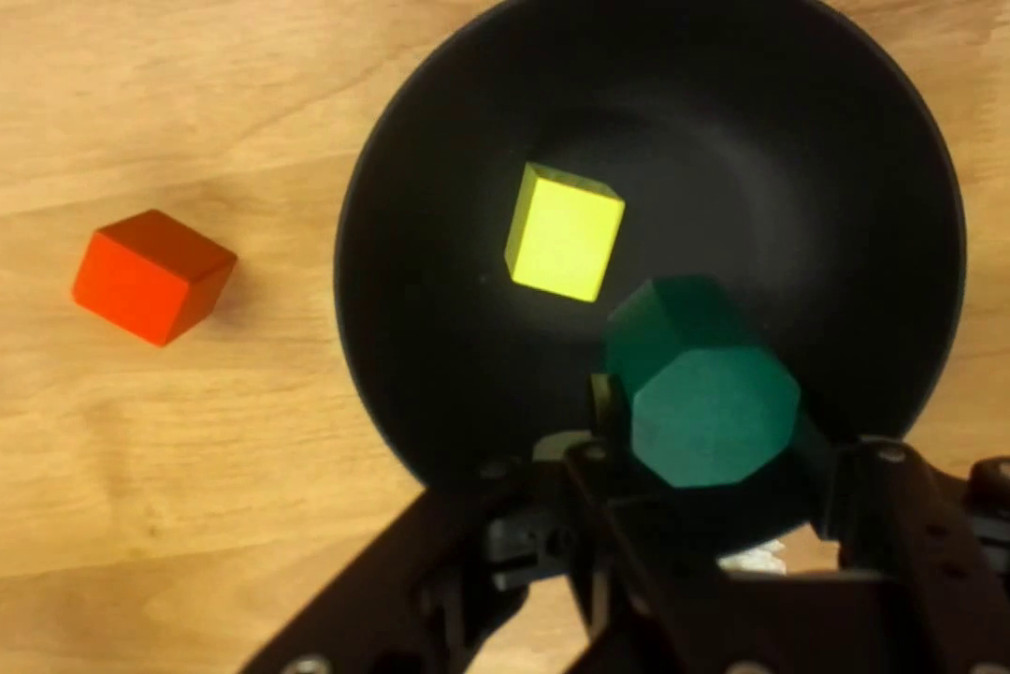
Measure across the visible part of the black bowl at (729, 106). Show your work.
Actual size ≈ 16.1 cm
Edge pixels: (336, 256), (957, 191)
Size in the image = √((957 − 336)² + (256 − 191)²) = 624 px
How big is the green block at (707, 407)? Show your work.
Actual size ≈ 5.1 cm
Edge pixels: (624, 303), (756, 469)
Size in the image = √((756 − 624)² + (469 − 303)²) = 212 px
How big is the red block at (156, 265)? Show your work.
Actual size ≈ 4.1 cm
Edge pixels: (124, 328), (178, 223)
Size in the image = √((178 − 124)² + (328 − 223)²) = 118 px
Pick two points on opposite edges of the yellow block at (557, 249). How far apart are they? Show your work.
Actual size ≈ 3.7 cm
Edge pixels: (547, 290), (577, 176)
Size in the image = √((577 − 547)² + (290 − 176)²) = 118 px
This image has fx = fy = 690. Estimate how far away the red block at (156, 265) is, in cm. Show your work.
Distance from the camera = focal length × actual size / size in the image = 690 × 4.1 / 118 = 24.0 cm
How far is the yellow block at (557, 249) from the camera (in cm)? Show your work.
Distance from the camera = focal length × actual size / size in the image = 690 × 3.7 / 118 = 21.6 cm
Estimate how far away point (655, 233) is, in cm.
24.4
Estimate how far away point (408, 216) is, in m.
0.202
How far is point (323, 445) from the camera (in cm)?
28.3
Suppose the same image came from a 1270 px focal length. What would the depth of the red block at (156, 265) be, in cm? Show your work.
Distance from the camera = focal length × actual size / size in the image = 1270 × 4.1 / 118 = 44.1 cm
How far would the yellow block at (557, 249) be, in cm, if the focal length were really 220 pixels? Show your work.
Distance from the camera = focal length × actual size / size in the image = 220 × 3.7 / 118 = 6.9 cm
